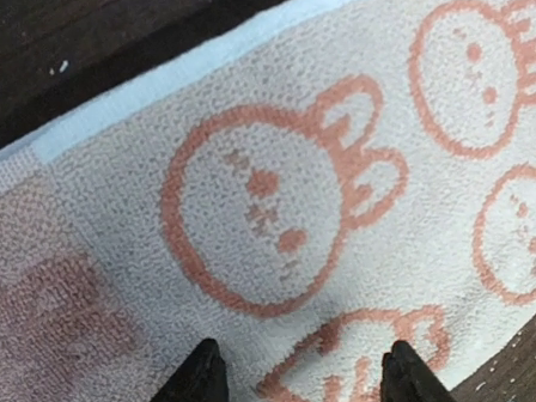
Q: Tell me the sideways distance I'd have to cover to line up with the cloth @ <349, 176>.
A: right 0.011 meters
Q: What's the depth of the cloth @ <349, 176> in this frame?
A: 0.101 meters
Q: In camera terms, does the TCP go up or down to point at the cloth @ <349, 176>?
A: up
